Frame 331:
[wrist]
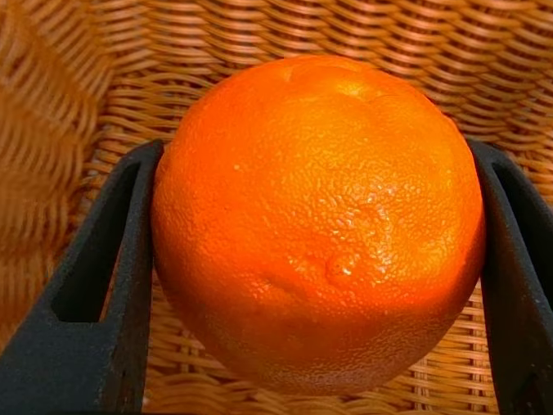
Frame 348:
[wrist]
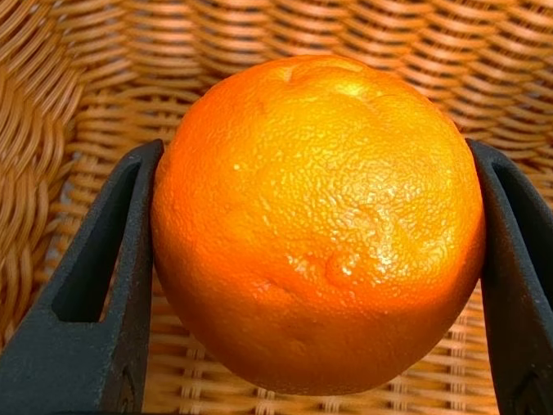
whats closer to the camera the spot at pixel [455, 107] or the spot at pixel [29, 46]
The spot at pixel [29, 46].

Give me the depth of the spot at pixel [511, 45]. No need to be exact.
17 centimetres.

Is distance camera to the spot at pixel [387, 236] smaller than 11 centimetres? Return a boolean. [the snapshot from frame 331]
True

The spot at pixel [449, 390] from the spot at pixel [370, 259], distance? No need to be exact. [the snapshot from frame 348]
12 centimetres.

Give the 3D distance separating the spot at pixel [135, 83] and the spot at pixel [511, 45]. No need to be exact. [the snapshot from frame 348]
13 centimetres.

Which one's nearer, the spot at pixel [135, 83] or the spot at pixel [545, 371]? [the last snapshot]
The spot at pixel [545, 371].

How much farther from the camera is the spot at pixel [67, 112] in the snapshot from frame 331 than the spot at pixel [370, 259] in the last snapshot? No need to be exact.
10 centimetres.

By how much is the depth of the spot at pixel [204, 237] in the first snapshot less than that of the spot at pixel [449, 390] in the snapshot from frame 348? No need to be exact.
10 centimetres.

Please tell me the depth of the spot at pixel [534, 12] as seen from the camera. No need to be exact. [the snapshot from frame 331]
19 centimetres.

